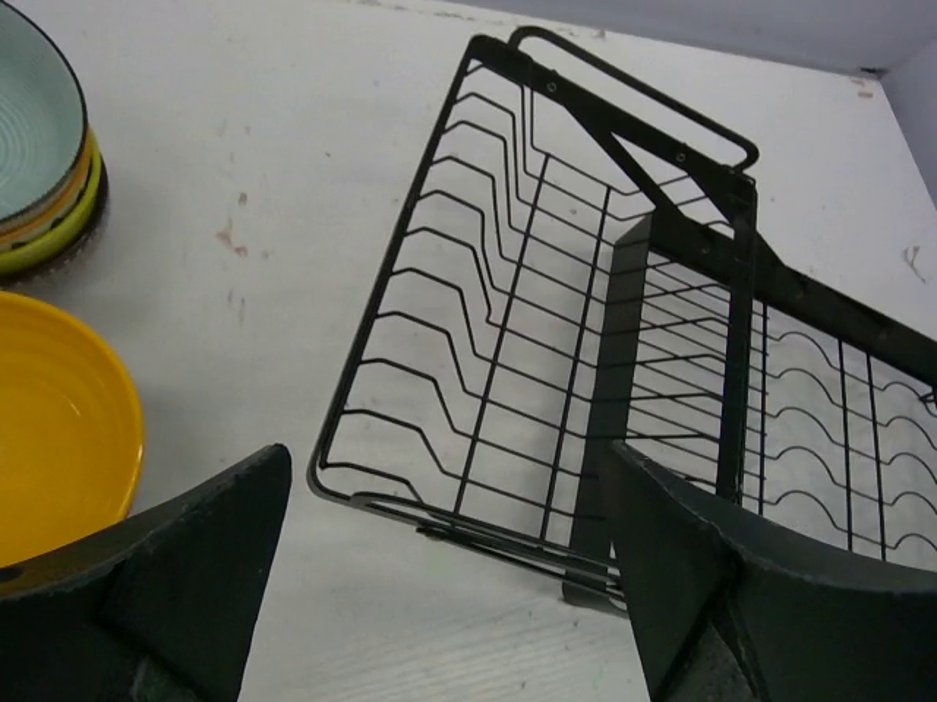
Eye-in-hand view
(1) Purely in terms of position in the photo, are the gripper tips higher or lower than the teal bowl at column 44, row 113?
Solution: The gripper tips are lower in the photo.
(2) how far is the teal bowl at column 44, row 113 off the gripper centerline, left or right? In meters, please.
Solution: Just about 0.189 meters left.
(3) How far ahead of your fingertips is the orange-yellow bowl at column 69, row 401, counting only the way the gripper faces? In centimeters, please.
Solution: Estimated 6.4 centimeters.
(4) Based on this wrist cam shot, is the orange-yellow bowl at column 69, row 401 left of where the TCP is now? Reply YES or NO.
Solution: YES.
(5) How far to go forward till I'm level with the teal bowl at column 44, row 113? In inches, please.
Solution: Estimated 6.9 inches.
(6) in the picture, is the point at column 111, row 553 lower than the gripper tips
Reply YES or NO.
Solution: YES.
